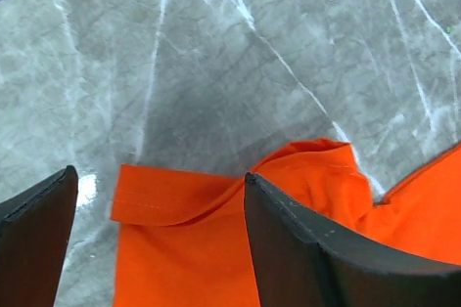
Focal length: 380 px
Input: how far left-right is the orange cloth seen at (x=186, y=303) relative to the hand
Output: Right: 1.3 cm.
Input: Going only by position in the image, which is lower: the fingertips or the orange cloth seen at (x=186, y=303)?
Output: The orange cloth seen at (x=186, y=303).
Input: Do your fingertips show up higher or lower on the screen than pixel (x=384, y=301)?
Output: Higher.
